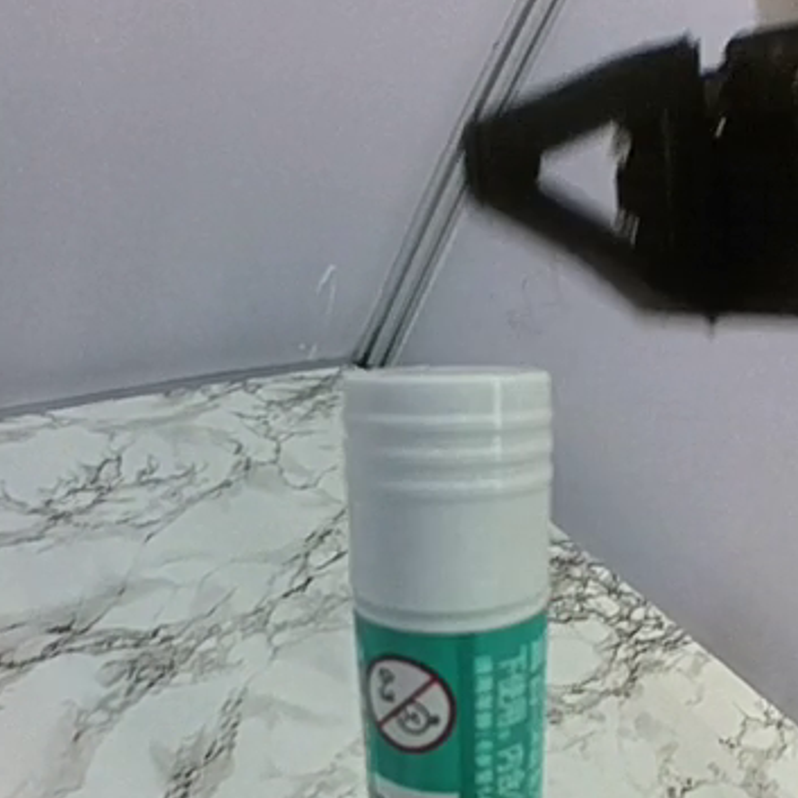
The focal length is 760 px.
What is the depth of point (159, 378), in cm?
61.7
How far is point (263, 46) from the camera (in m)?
0.477
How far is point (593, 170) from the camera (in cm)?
67.4
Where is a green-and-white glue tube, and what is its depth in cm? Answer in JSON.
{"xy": [450, 446], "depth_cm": 6.4}
